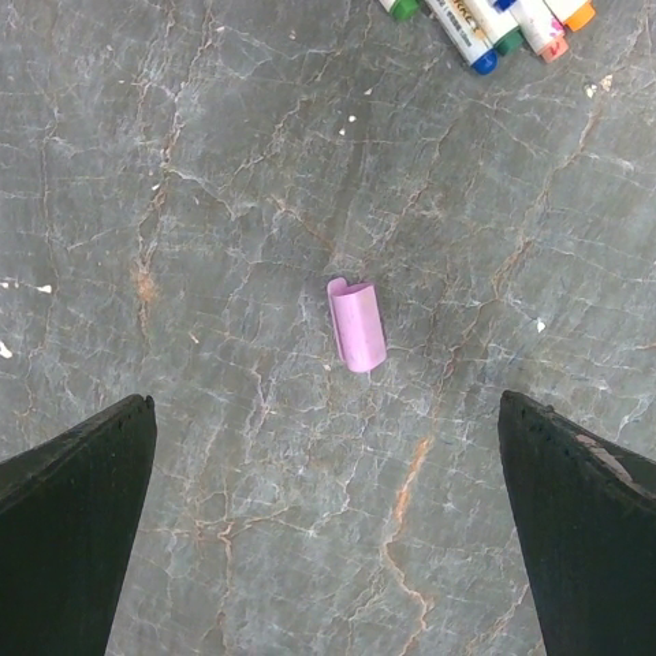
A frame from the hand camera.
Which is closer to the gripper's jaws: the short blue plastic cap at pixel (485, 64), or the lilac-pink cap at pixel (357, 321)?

the lilac-pink cap

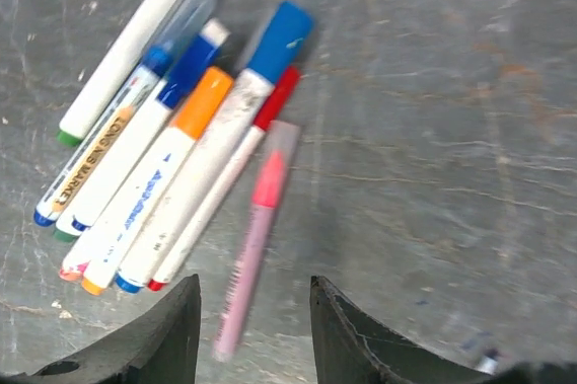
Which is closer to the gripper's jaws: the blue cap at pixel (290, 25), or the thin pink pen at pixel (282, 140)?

the thin pink pen

